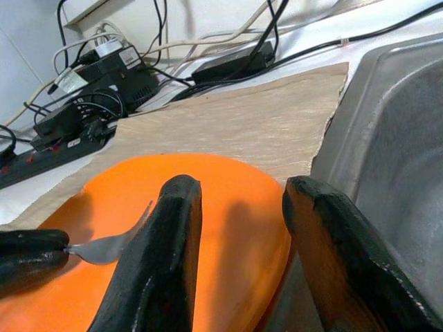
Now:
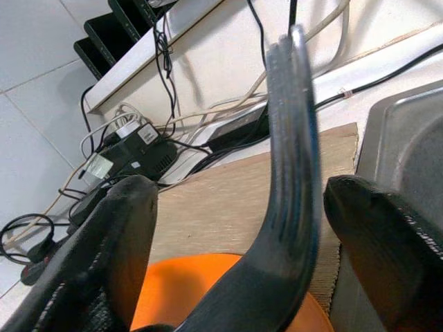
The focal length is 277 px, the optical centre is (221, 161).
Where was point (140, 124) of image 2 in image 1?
[122, 46]
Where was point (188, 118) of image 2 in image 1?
[175, 47]
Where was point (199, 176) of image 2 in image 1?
[180, 105]
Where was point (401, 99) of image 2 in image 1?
[396, 48]
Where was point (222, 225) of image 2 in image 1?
[197, 144]
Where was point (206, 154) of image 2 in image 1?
[189, 86]
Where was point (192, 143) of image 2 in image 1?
[176, 76]
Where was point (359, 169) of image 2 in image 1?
[343, 102]
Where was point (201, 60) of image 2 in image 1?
out of view
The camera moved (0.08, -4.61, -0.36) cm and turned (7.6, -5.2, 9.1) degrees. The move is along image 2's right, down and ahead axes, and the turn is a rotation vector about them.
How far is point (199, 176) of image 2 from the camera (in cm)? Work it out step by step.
In image 1: (180, 105)
Lens distortion: small
Without the rotation = (180, 105) rotated by (-7.6, 5.2, -9.1) degrees = (201, 148)
Parallax in y = 148 - 176 = -28 px
Pixels from centre = 148 - 161 = -13 px
Depth = (focal length × move down - pixels from centre × move ahead) / parallax = (277 × (-4.61) - (-13) × (-0.36)) / (-28) = (-1276.97 - 4.68) / (-28) = -1281.65 / (-28) = 45.8 cm
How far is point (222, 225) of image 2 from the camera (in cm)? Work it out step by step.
In image 1: (197, 144)
Lens distortion: small
Without the rotation = (197, 144) rotated by (-7.6, 5.2, -9.1) degrees = (223, 183)
Parallax in y = 183 - 225 = -42 px
Pixels from centre = 183 - 161 = 22 px
Depth = (focal length × move down - pixels from centre × move ahead) / parallax = (277 × (-4.61) - 22 × (-0.36)) / (-42) = (-1276.97 - (-7.92)) / (-42) = -1269.05 / (-42) = 30.2 cm
